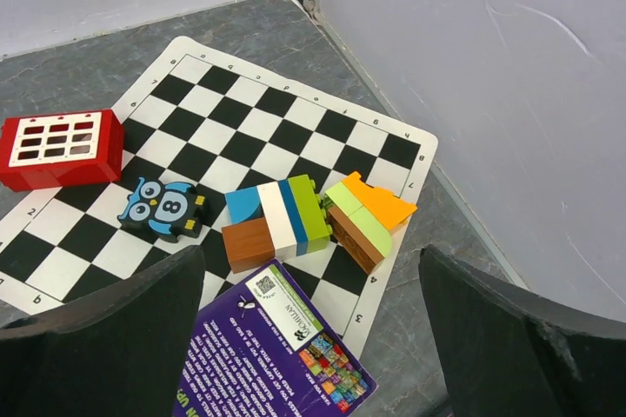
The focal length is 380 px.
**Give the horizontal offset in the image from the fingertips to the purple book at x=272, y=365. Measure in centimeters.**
About 3.0 cm left, I think.

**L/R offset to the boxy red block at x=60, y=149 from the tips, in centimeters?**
Roughly 23.0 cm left.

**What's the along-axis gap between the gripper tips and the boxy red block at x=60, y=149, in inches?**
6.9 in.

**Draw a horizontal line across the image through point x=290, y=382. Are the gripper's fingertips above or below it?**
In the image, the gripper's fingertips are above point x=290, y=382.

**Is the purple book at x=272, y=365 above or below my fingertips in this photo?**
The purple book at x=272, y=365 appears below the fingertips in the photo.

